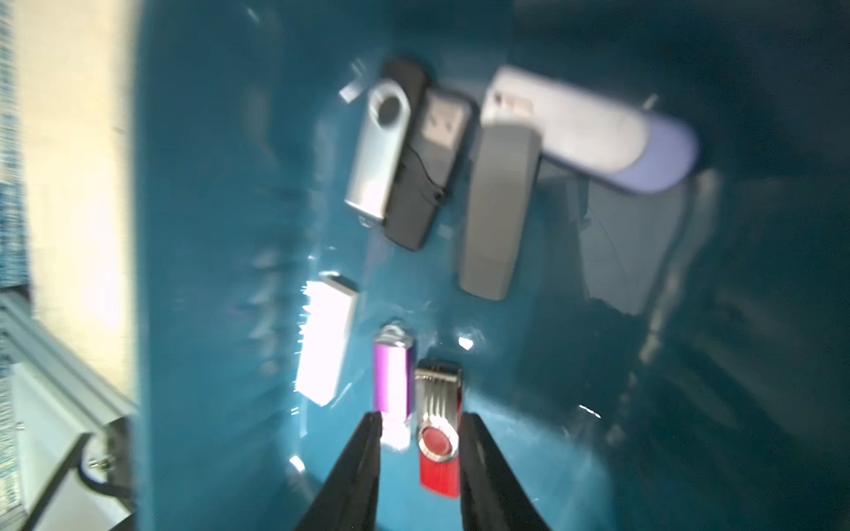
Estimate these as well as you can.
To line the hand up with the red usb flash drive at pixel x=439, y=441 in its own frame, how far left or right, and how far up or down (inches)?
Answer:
0.3 in right / 1.0 in down
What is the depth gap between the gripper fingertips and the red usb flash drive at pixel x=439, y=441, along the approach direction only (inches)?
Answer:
Roughly 0.6 in
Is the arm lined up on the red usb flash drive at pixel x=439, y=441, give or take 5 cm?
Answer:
Yes
